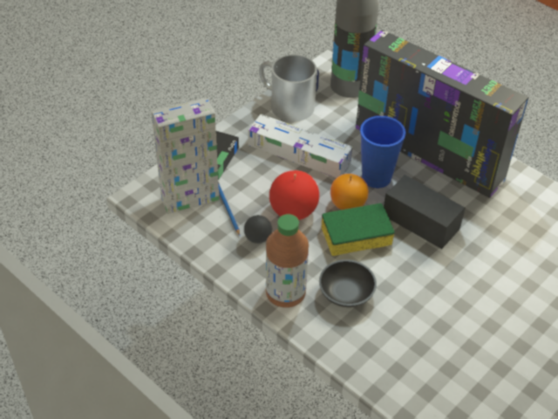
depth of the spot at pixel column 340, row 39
5.4 ft
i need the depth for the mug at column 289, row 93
5.4 ft
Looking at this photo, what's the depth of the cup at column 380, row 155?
4.9 ft
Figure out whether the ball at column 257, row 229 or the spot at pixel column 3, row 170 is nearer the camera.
the ball at column 257, row 229
